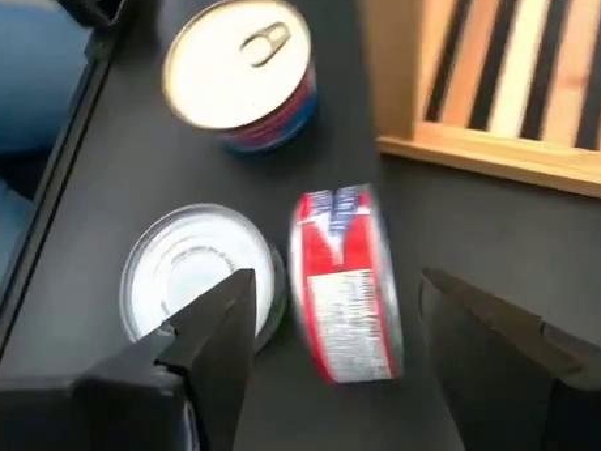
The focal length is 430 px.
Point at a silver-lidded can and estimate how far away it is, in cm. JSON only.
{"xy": [199, 275], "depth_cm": 22.1}
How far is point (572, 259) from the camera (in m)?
0.215
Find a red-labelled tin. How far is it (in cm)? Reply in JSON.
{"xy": [348, 294], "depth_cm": 15.1}
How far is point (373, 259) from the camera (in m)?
0.150
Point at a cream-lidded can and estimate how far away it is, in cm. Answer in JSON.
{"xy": [246, 64], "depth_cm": 23.4}
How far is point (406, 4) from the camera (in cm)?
15.1
